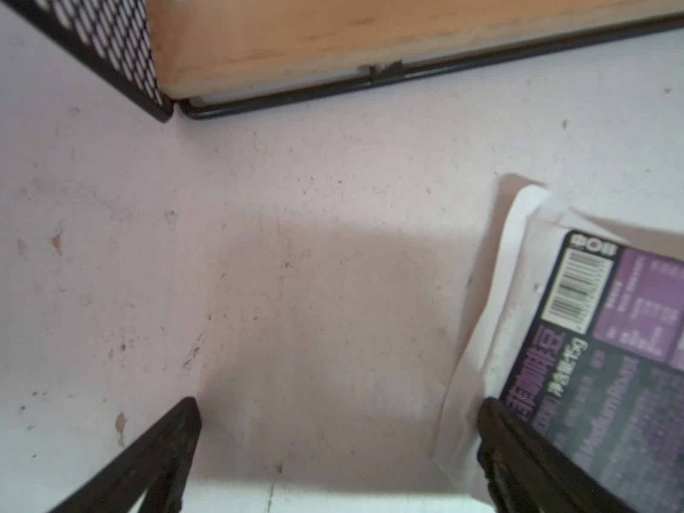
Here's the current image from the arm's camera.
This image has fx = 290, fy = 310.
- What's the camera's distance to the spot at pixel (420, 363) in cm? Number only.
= 9.9
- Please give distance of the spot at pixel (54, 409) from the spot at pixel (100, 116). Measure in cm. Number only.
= 9.6
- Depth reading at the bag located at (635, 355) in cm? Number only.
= 9.1
